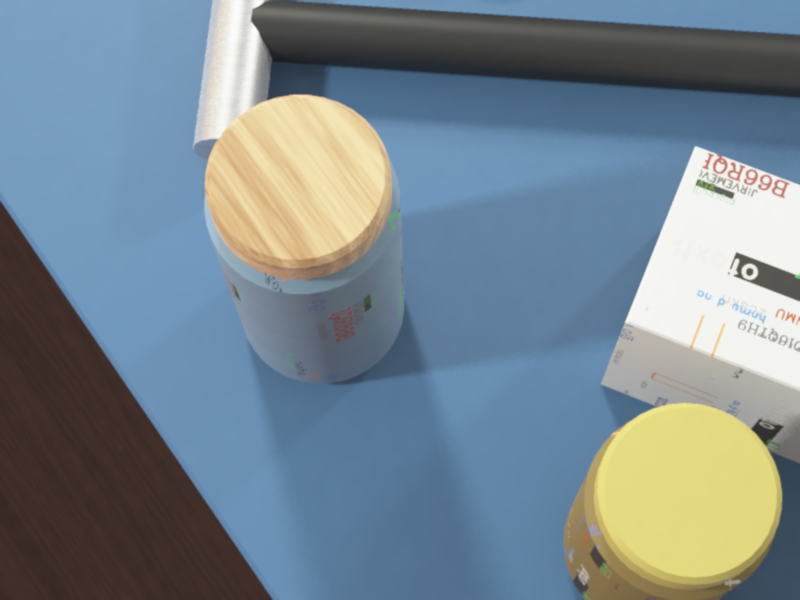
Q: Quick one: depth of the jar at (x=308, y=236)?
a) 19 in
b) 12 in
c) 32 in
A: a
Q: What's the range from the camera to point (x=484, y=310)?
a) 7 in
b) 46 in
c) 13 in
d) 25 in
A: d
Q: Could you estimate how far point (x=759, y=432) is from the camera?
a) 23 in
b) 16 in
A: a
Q: What depth would a depth sensor at the camera report for point (x=51, y=152)?
a) 26 in
b) 53 in
A: a
Q: Would you say point (x=500, y=30) is behind point (x=673, y=521), depth-wise, from the camera's view?
a) No
b) Yes
A: b
Q: Not the pixel distance, the real one: how far is point (x=51, y=152) from the jar at (x=308, y=236)?
a) 2 in
b) 8 in
c) 4 in
d) 14 in
A: b
